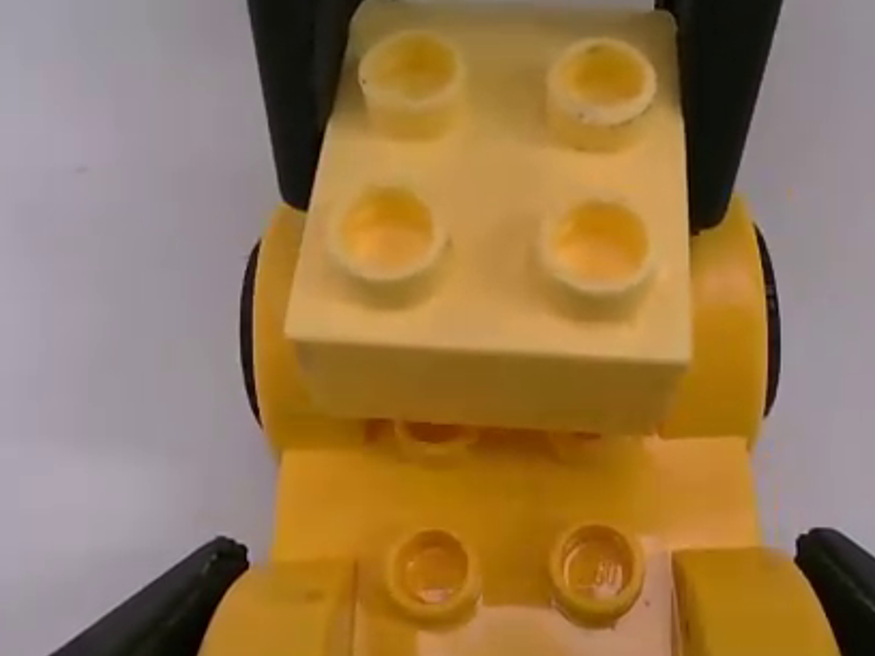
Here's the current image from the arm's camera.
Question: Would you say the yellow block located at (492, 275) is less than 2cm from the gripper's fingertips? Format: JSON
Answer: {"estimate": false}

